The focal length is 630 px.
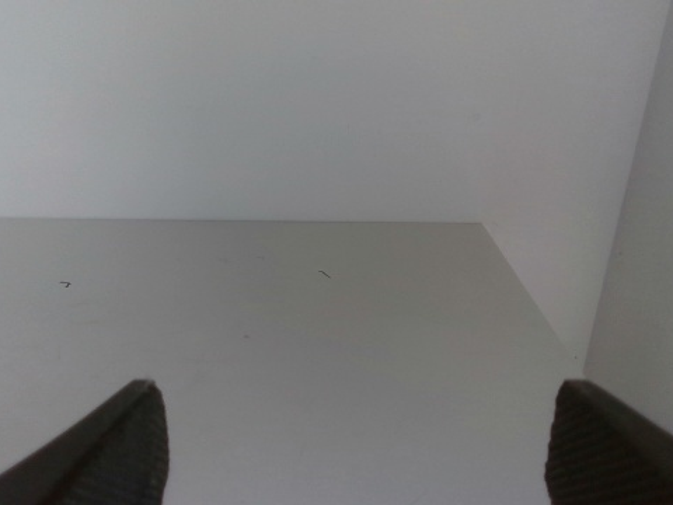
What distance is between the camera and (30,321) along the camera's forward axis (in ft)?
1.515

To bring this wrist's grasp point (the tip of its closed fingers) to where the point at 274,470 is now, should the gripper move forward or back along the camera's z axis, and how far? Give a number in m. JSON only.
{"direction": "forward", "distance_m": 0.230}

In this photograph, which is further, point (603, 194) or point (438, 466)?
point (603, 194)

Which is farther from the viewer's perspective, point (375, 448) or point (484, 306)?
point (484, 306)

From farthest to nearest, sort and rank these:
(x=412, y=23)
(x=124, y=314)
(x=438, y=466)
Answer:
(x=412, y=23) > (x=124, y=314) > (x=438, y=466)

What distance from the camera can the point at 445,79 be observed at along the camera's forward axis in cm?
61.0

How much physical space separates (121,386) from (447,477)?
20.9cm

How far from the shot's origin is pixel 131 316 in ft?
1.566

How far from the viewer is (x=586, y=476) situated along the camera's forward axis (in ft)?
0.340

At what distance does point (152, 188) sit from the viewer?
64.5 cm

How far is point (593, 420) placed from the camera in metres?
0.101

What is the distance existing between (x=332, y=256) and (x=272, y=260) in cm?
5.6

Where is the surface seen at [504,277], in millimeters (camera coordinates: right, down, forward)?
(149, 22, 567)

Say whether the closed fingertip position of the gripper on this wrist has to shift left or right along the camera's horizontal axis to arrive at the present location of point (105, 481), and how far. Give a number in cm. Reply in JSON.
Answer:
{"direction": "left", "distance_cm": 3.8}

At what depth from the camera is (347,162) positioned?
642mm

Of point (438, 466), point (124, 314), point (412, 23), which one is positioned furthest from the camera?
point (412, 23)

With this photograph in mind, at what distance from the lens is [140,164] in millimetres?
634

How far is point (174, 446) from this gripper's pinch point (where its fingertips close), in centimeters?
27.2

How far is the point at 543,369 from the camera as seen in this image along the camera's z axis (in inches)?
17.59

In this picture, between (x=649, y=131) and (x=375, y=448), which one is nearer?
(x=375, y=448)

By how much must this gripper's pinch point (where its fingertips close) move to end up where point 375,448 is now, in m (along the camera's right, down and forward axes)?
(0.017, 0.081, 0.248)

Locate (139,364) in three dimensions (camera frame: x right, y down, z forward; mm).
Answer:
(-132, 75, 425)

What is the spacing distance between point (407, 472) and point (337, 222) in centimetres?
35.1

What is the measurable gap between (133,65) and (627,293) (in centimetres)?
54.4

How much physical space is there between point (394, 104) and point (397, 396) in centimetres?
31.5

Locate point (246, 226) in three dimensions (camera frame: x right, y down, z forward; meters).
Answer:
(-0.091, -0.026, 0.635)
